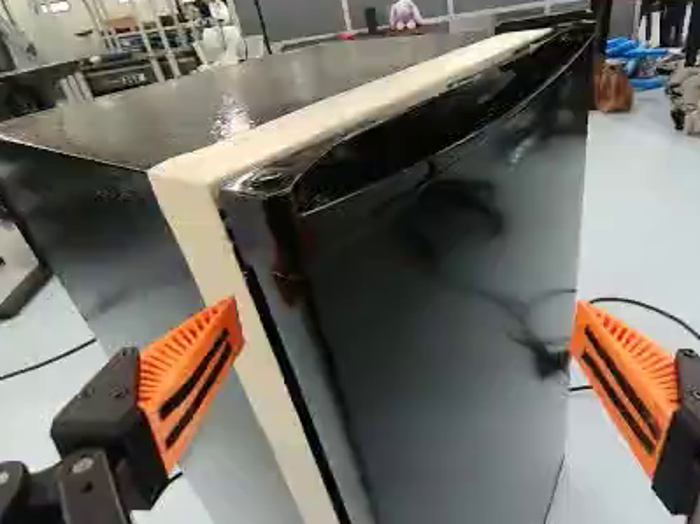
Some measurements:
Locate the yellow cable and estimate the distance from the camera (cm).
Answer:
not found
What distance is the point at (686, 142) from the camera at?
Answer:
194.1 cm
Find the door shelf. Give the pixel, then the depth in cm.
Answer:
not in this picture
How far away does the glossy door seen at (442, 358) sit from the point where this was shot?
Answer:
28.1 cm
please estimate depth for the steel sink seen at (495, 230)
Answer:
not found
